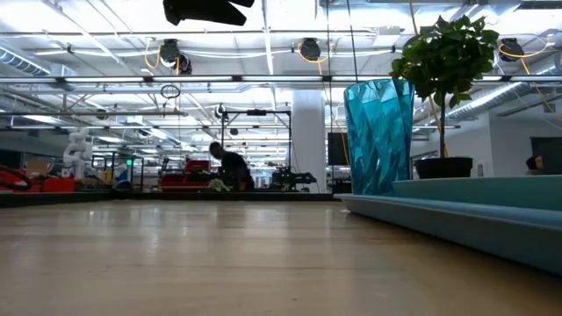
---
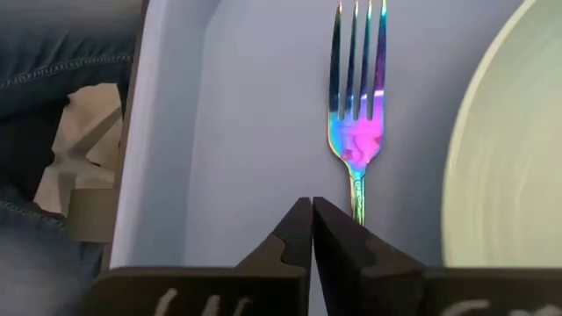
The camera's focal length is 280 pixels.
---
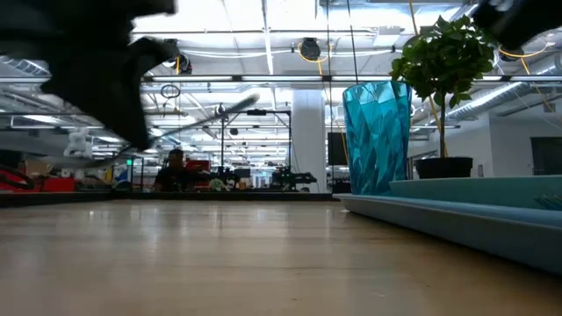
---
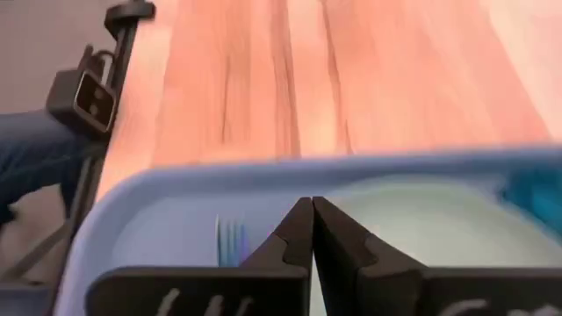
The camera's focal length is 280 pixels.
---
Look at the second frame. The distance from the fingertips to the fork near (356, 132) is 1.7 inches.
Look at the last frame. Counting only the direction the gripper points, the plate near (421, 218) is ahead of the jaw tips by 3.7 inches.
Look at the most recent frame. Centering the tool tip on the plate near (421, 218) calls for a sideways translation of 3.8 inches right.
